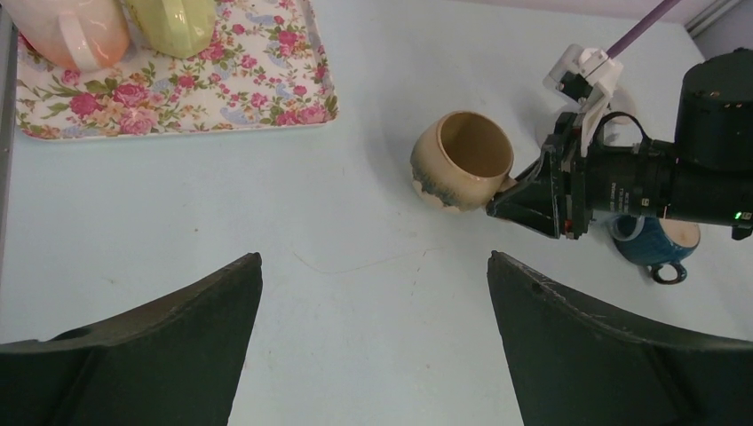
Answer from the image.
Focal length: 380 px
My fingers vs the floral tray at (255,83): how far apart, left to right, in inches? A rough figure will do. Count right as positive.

-5

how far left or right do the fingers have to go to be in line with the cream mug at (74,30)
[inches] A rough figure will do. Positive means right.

-10

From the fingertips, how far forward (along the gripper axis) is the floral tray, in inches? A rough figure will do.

12

